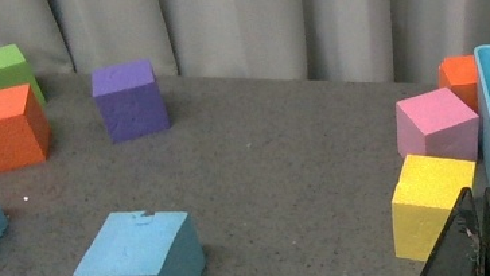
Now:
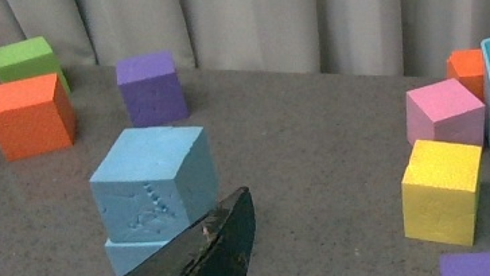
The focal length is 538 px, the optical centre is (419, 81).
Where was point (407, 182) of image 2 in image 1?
[397, 201]
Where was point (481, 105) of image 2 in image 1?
[474, 116]
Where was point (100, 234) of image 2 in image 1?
[73, 258]
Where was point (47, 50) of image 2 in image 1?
[20, 59]
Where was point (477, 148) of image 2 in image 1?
[470, 163]
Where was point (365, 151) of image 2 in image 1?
[354, 164]
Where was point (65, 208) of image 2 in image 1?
[36, 228]
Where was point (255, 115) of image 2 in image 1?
[239, 125]
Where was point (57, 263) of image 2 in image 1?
out of view
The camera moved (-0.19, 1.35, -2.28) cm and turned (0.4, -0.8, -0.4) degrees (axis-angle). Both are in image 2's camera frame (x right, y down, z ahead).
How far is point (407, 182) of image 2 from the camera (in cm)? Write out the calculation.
Same point in image 1: (397, 201)
Lens distortion: small
Corrected for the turn = (397, 201) rotated by (-0.4, 0.8, 0.4) degrees = (404, 205)
Parallax in y = 205 - 182 = 23 px
Pixels from centre = 205 - 81 = 124 px
Depth = (focal length × move down - pixels from centre × move ahead) / parallax = (538 × 1.35 - 124 × (-2.28)) / 23 = (726.3 - (-282.72)) / 23 = 1009.02 / 23 = 43.9 cm
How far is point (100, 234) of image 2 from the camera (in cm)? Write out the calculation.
Same point in image 1: (73, 258)
Lens distortion: too large to triangulate
Depth ≈ 46.8 cm
